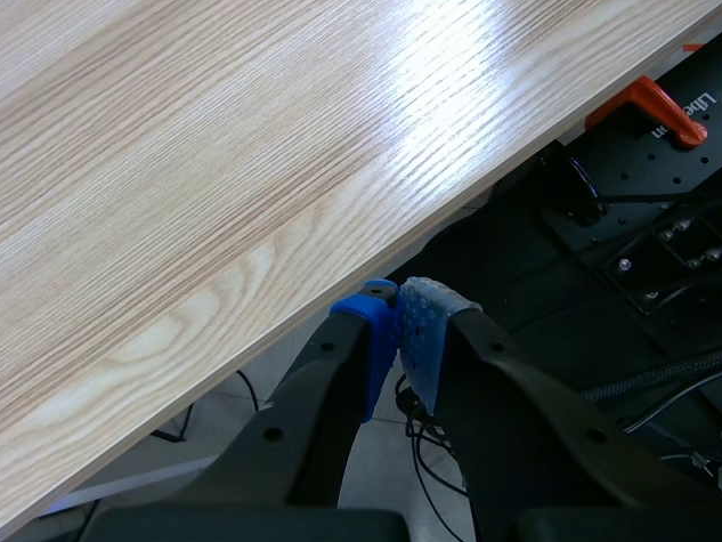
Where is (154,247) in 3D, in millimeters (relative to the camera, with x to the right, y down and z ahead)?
(-95, -11, 206)

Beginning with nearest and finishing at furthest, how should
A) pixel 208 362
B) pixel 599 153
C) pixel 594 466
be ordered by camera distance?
pixel 594 466 → pixel 208 362 → pixel 599 153

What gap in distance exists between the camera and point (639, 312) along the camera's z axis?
1.169ft

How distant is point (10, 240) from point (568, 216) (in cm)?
39.9

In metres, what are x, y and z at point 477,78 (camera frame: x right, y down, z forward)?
(0.052, -0.086, 0.200)

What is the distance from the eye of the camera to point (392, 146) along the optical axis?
198 mm

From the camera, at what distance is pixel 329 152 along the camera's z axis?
203 millimetres

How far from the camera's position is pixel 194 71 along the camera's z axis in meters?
0.229

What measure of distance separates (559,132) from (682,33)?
6.5 cm

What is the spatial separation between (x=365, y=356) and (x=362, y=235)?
0.096 metres

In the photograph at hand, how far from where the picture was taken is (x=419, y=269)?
0.414m

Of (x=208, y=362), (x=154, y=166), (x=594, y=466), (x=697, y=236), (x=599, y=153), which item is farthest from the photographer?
(x=599, y=153)

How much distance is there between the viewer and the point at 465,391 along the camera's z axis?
0.092 meters

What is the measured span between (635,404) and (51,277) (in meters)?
0.383

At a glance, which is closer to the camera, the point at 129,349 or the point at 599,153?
the point at 129,349

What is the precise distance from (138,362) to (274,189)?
0.096 m

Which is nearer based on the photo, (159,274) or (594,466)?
(594,466)

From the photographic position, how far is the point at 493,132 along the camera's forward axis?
192mm

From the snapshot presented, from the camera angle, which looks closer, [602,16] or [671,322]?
[602,16]

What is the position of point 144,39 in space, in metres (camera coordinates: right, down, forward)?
(-0.116, -0.124, 0.241)

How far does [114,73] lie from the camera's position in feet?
0.784

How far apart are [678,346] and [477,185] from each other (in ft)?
0.888

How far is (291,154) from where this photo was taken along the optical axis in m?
0.206
